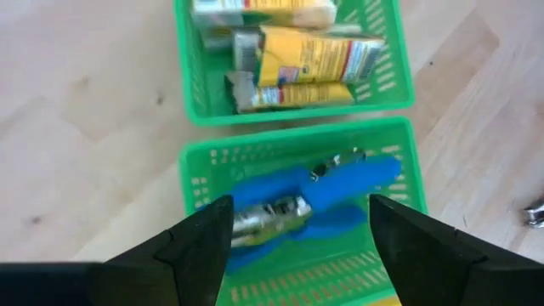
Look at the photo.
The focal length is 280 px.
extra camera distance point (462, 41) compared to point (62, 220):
9.6cm
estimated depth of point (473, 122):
27.4cm
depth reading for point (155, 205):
19.8cm
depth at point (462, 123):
27.1cm
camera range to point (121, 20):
20.5cm
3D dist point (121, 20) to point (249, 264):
20.7cm
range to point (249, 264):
20.4cm
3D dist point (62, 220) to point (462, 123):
35.0cm
